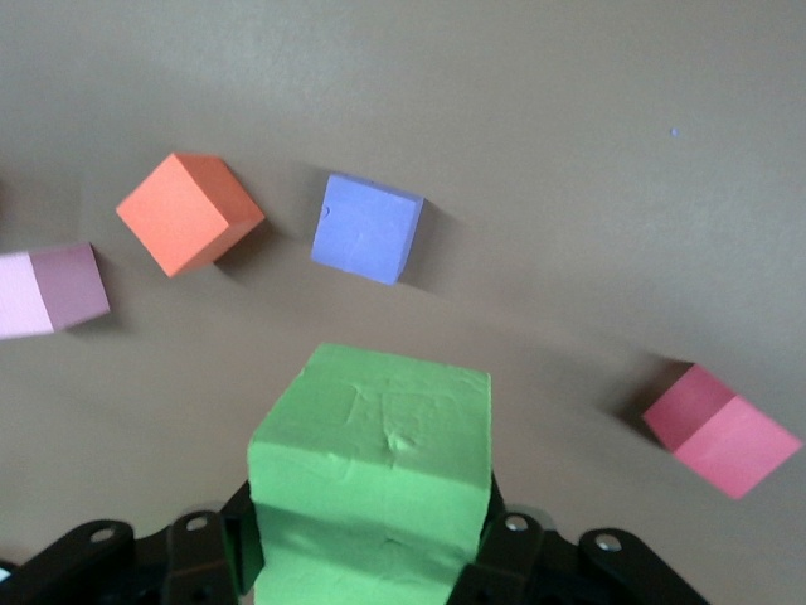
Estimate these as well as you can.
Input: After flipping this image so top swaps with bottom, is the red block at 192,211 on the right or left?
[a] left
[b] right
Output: [a]
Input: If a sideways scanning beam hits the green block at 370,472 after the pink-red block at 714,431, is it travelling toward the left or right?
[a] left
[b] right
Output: [a]
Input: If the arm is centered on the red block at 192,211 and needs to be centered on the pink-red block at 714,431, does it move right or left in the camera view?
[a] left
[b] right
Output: [b]
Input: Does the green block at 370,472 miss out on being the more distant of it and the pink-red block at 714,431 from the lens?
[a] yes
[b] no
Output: [a]
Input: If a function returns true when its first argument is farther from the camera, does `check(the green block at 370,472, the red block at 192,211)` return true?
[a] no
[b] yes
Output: [a]
